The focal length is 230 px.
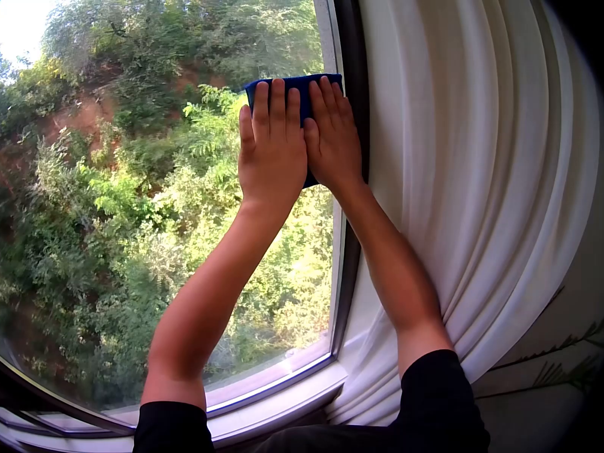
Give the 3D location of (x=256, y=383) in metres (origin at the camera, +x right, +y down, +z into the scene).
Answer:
(-0.184, 0.718, 0.869)

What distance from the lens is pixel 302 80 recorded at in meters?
0.272

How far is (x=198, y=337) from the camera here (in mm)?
235

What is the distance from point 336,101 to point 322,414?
1.656 meters

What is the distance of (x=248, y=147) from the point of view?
0.875ft

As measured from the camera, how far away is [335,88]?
299 mm

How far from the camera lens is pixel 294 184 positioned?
303mm

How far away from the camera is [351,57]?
284 millimetres

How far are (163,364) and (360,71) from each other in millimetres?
495

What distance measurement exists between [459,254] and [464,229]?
0.041m

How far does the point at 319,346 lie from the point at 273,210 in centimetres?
95.0

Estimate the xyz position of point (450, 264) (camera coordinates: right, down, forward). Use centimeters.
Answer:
(21.1, 5.1, 27.6)

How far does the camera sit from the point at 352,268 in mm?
547

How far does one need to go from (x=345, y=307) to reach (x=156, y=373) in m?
0.546

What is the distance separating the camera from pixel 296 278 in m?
5.047

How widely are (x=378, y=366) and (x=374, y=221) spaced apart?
0.476m

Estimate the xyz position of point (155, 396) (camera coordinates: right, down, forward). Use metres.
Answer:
(-0.170, 0.210, 0.183)

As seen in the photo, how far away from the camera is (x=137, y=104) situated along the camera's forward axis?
6.336 m
